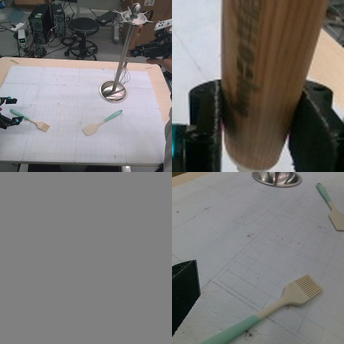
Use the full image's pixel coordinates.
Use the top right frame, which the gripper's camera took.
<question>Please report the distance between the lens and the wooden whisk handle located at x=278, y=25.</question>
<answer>Estimated at 7.6 cm.</answer>
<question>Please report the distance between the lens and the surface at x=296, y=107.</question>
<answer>Estimated at 9.9 cm.</answer>
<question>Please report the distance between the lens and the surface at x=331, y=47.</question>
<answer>Estimated at 56.4 cm.</answer>
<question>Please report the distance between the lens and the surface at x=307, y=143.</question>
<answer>Estimated at 9.0 cm.</answer>
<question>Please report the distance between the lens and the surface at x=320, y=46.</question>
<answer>Estimated at 56.6 cm.</answer>
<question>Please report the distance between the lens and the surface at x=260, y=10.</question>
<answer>Estimated at 7.4 cm.</answer>
